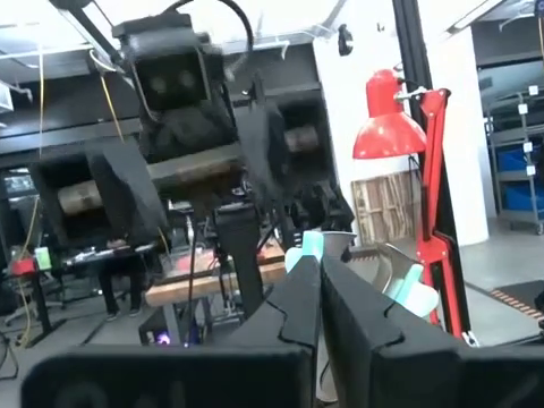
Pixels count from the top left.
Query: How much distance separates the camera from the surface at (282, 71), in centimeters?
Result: 519.9 centimeters.
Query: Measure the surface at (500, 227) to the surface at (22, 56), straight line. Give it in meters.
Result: 6.360 meters.
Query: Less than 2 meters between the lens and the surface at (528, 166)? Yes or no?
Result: No.
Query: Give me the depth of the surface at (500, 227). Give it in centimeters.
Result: 492.3 centimeters.
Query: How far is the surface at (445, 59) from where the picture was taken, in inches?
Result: 168.8 inches.
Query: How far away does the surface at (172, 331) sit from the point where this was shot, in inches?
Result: 73.8 inches.
